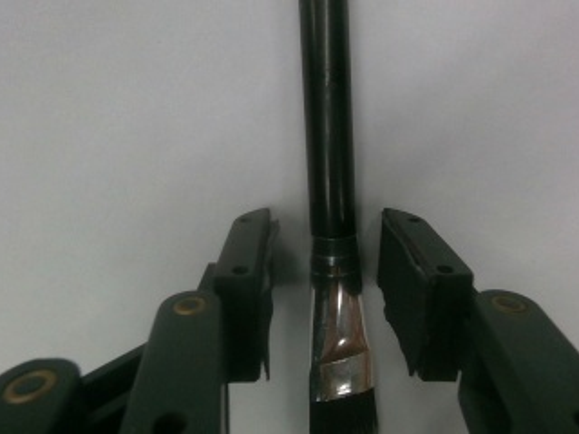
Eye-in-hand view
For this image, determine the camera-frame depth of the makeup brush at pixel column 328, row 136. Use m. The makeup brush at pixel column 328, row 136 sits about 0.083 m away.
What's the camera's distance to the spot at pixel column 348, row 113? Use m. The camera is 0.085 m from the spot at pixel column 348, row 113.
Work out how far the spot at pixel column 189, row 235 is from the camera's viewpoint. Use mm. Roughly 109 mm.
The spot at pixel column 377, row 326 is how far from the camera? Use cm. Looks like 11.2 cm.
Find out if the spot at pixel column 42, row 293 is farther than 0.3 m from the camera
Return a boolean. false
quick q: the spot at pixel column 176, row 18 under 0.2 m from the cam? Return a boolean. true
